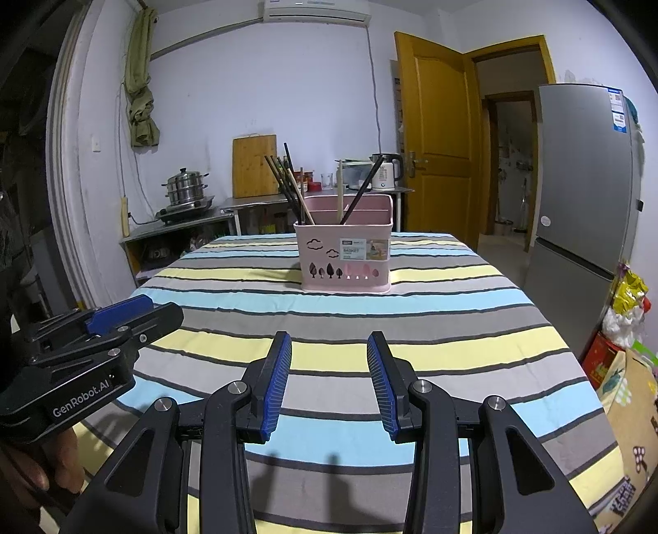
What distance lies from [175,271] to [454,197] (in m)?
1.915

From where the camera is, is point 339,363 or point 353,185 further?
point 353,185

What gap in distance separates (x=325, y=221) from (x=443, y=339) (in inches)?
9.84

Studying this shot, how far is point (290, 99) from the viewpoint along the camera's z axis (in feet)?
4.882

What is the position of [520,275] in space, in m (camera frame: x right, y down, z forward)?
(1.804, -0.003, 1.860)

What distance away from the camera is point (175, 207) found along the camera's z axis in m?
1.222

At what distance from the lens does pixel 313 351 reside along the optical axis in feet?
0.903

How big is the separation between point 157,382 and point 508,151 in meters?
4.287

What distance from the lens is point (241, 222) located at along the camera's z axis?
140.2 centimetres

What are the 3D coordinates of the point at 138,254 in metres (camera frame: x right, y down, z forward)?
(-1.179, -0.131, 1.260)

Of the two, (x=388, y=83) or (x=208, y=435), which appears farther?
(x=388, y=83)

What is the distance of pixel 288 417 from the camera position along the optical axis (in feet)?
0.644

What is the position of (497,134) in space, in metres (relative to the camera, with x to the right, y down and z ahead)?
(2.379, -1.969, 2.529)

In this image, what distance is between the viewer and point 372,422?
0.185 meters

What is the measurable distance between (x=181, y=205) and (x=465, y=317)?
1.456 m

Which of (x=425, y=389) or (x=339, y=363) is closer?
(x=425, y=389)

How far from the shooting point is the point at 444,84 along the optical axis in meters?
1.335

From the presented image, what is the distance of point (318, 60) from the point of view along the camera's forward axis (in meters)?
1.392

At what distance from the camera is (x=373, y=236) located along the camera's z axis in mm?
351

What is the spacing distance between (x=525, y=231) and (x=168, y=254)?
428.4 cm

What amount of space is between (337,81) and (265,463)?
2098 mm

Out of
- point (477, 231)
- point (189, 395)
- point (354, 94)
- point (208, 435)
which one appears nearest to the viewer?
point (208, 435)

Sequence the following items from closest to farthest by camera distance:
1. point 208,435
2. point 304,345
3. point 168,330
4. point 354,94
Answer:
point 208,435, point 168,330, point 304,345, point 354,94
